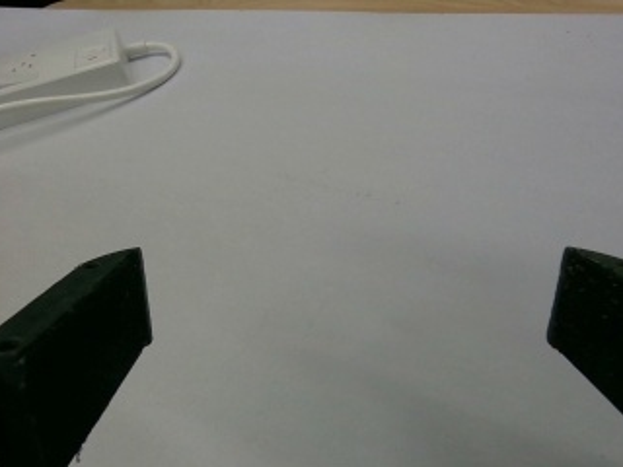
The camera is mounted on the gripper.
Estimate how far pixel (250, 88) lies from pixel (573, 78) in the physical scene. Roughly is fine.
around 8 in
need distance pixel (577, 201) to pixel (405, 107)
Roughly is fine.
around 4 in
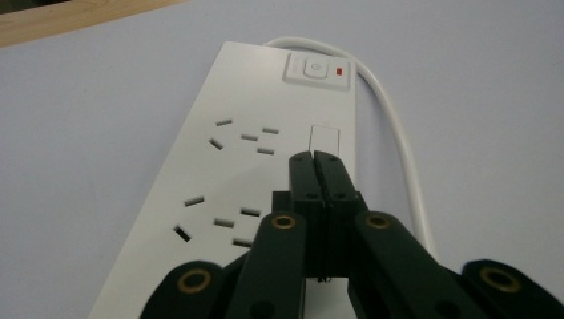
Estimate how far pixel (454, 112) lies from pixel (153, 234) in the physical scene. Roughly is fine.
around 8 in
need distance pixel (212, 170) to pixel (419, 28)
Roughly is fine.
around 9 in
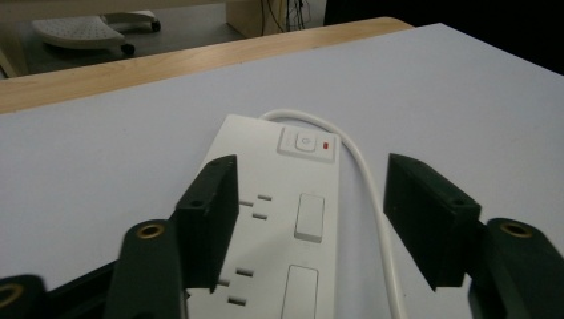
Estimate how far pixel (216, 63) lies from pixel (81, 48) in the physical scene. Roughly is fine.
around 58 in
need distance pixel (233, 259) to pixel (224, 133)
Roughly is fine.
around 4 in
